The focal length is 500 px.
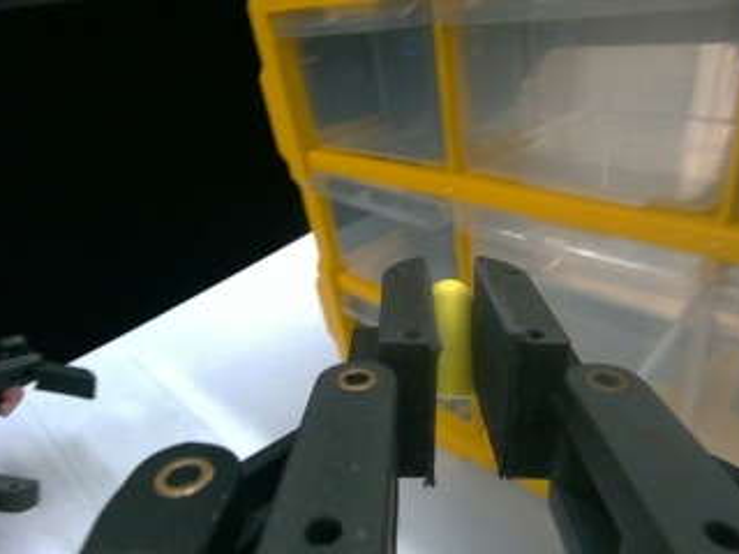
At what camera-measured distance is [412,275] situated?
0.101 metres

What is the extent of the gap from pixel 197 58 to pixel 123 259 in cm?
46.9

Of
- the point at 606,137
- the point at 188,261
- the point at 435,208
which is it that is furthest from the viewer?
the point at 188,261

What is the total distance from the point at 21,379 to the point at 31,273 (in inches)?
30.91

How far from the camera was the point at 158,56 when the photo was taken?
1.074 metres

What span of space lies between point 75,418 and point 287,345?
0.199 m

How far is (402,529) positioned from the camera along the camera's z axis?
0.323m

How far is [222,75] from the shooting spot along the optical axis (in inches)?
46.09

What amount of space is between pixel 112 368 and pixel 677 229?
1.734 ft

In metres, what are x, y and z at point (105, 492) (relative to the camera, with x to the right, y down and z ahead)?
(-0.200, 0.165, 0.396)

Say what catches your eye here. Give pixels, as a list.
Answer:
- clear drawers [596, 287]

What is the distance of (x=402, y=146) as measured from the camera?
27.3 cm

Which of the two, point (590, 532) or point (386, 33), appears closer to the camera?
point (590, 532)

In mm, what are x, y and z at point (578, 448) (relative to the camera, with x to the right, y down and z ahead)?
(27, 23, 64)

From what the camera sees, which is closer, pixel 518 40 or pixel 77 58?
pixel 518 40

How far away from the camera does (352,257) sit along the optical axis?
0.361m

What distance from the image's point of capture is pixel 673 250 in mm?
182

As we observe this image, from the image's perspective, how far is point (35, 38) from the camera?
3.089 ft
